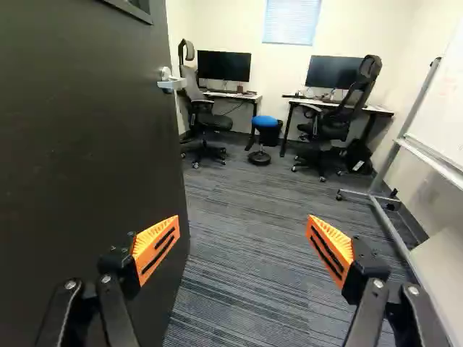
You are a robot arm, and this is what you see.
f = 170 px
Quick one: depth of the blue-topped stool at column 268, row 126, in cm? approximately 203 cm
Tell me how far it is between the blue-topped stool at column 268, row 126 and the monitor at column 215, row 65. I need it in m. approximately 1.39 m
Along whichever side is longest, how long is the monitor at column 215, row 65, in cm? approximately 79 cm
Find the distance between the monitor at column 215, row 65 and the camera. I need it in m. approximately 2.57 m
